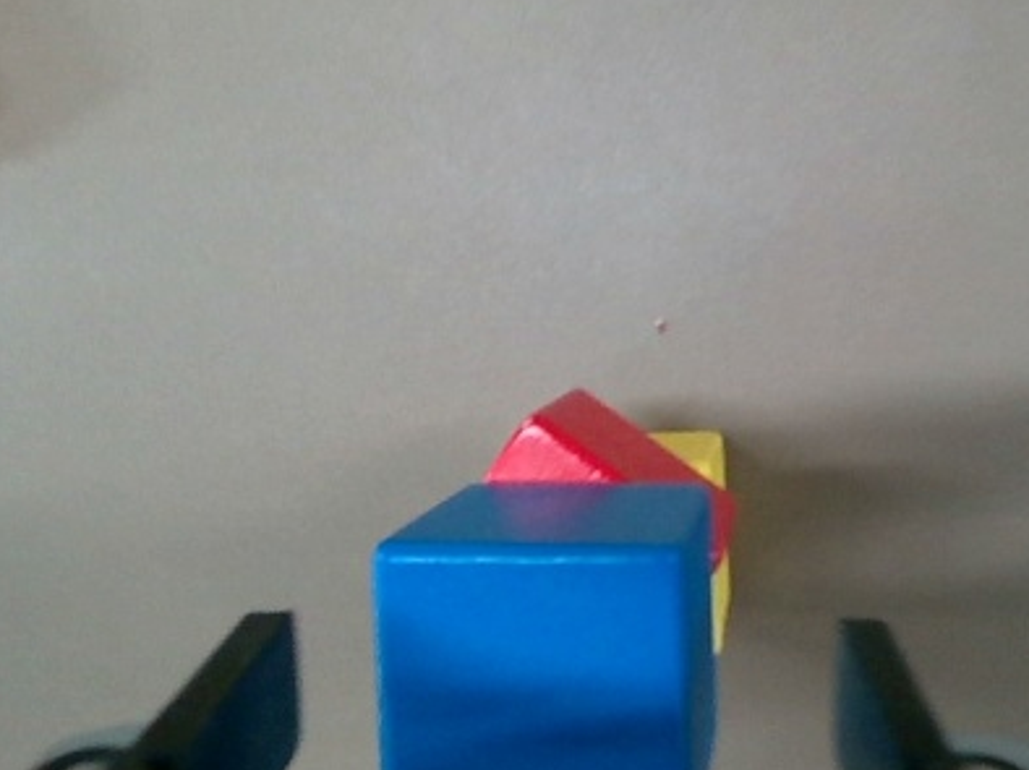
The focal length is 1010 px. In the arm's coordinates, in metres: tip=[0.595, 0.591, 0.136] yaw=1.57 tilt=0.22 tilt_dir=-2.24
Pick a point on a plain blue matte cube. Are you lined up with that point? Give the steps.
Plain blue matte cube: pixel (541, 609)
Spot straight below the gripper: (577, 653)
Gap right in the picture ≈ 0.004 m
Gap up in the picture ≈ 0.018 m
Picture right, in the arm's axes = (cos(yaw), sin(yaw)) = (cos(1.57), sin(1.57)) = (0.001, 1.000)
Picture up, in the arm's axes = (-sin(yaw), cos(yaw)) = (-1.000, 0.001)
Move = gap right × picture right + gap up × picture up = 0.004 × (0.001, 1.000) + 0.018 × (-1.000, 0.001) = (-0.018, 0.004) m
New position = tip + move = (0.595, 0.591) + (-0.018, 0.004) = (0.577, 0.595) m
Distance to move = √((-0.018)² + 0.004²) = 0.018 m
Lined up (within 0.02 m)? 0.018 < 0.02, so yes
